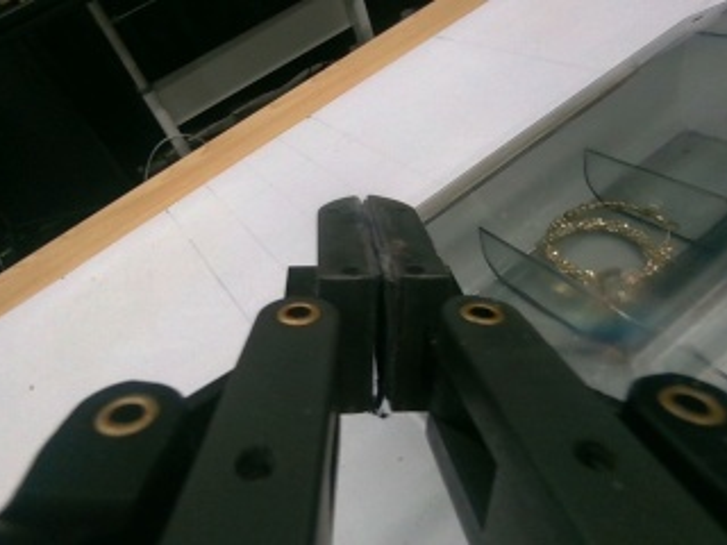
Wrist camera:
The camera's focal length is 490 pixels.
Which is more close to camera, the gold coil near 612,244 or pixel 316,321?
Answer:
pixel 316,321
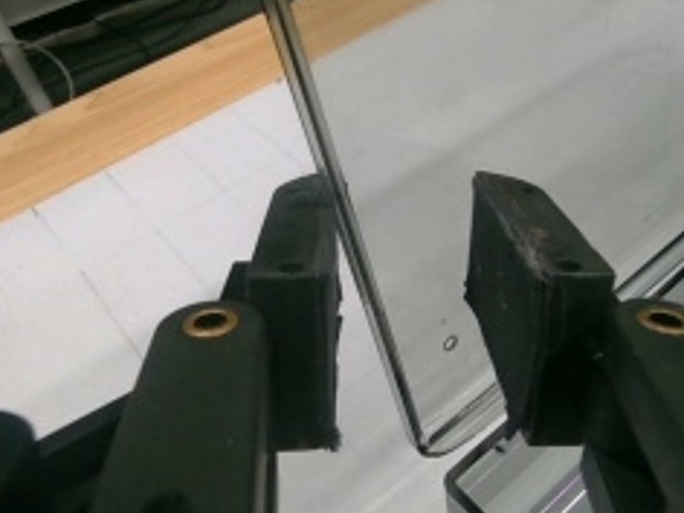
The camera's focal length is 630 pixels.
Which is more close to camera, pixel 210,169 or pixel 68,169?
Answer:
pixel 210,169
